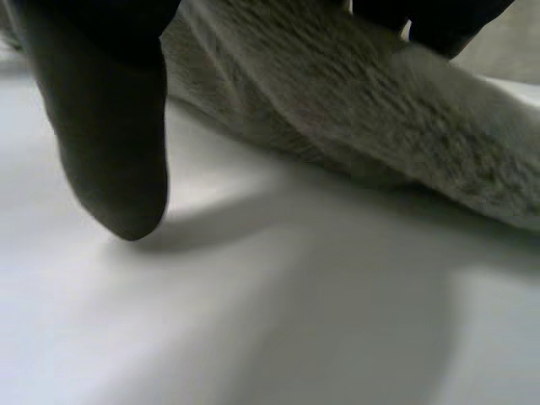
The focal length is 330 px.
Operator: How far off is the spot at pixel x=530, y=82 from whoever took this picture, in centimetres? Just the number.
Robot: 50.3
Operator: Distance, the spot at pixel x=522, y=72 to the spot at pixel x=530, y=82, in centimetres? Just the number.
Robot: 1.9
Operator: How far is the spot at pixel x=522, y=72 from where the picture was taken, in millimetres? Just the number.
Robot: 506
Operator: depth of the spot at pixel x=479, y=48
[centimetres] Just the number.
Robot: 53.1
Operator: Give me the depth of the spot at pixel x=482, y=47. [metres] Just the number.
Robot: 0.528
